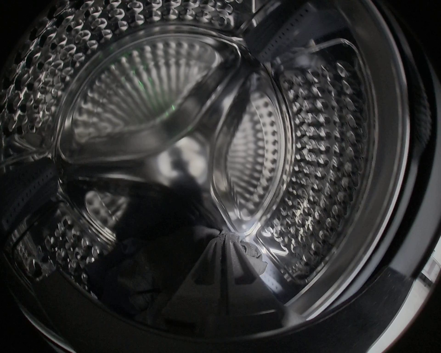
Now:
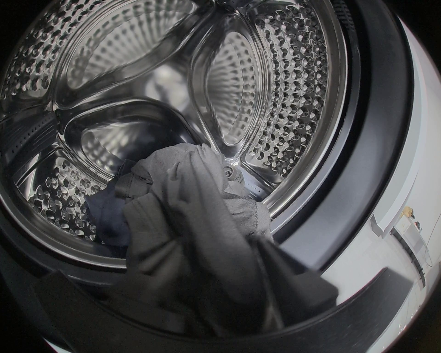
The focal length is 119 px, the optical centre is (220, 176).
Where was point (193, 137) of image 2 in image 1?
[207, 213]
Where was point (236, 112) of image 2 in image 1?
[255, 181]
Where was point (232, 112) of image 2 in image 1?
[251, 182]
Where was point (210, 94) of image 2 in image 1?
[230, 169]
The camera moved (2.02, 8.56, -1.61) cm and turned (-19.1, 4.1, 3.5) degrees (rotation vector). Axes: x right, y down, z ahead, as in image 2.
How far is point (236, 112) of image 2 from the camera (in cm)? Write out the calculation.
Same point in image 1: (255, 181)
Lens distortion: too large to triangulate
Estimated depth ≈ 29.3 cm
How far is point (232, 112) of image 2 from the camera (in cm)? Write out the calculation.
Same point in image 1: (251, 182)
Lens distortion: too large to triangulate
Estimated depth ≈ 28.6 cm
